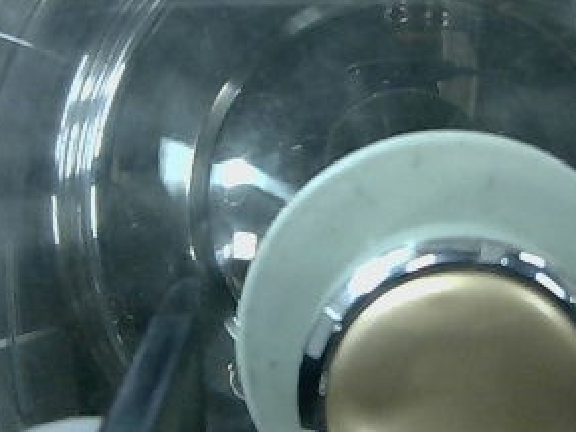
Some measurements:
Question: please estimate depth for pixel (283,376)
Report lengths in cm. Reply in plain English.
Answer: Close to 14.9 cm.

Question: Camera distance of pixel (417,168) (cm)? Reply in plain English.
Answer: About 14.3 cm.

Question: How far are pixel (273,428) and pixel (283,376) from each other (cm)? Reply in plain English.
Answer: I get 0.9 cm.

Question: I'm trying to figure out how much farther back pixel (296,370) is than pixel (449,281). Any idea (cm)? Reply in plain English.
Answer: Pixel (296,370) is farther by 2.2 cm.

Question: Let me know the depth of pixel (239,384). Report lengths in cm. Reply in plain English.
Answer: Approximately 17.5 cm.

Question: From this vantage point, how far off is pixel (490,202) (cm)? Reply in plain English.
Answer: Around 13.8 cm.

